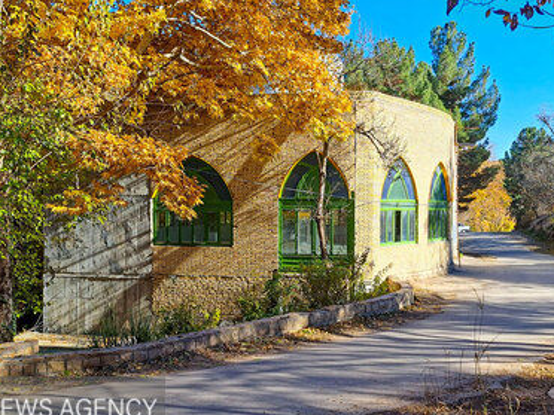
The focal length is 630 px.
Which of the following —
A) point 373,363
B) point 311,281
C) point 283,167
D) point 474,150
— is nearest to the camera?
point 373,363

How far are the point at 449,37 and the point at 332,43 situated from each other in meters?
28.5

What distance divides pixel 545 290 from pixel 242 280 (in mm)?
10063

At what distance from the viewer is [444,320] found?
1404 centimetres

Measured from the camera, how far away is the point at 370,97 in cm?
2117

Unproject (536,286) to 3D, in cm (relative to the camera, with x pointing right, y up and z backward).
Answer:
(900, -273, -2161)

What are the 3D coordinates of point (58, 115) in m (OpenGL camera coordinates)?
(-3.22, 1.36, -9.57)

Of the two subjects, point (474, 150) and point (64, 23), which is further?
point (474, 150)

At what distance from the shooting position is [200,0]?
1530 cm

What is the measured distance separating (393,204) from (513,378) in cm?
1511

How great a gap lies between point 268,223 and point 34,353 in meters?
12.1

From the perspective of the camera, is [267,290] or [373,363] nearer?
[373,363]

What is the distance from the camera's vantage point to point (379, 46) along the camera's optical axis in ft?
92.1

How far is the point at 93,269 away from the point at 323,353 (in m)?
14.8

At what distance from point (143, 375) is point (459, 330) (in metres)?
6.81

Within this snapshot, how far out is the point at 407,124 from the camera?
23.7 metres

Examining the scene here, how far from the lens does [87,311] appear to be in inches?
913

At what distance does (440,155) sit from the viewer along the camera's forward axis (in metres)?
26.6

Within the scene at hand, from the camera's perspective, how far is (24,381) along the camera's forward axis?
8.19 m

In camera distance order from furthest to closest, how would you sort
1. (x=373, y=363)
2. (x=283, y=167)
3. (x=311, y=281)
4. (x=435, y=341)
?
(x=283, y=167), (x=311, y=281), (x=435, y=341), (x=373, y=363)

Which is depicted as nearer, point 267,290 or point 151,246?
point 267,290

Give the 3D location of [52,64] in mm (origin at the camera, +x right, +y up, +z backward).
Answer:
(-3789, 2412, -10998)

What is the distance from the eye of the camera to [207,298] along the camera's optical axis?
22193 millimetres
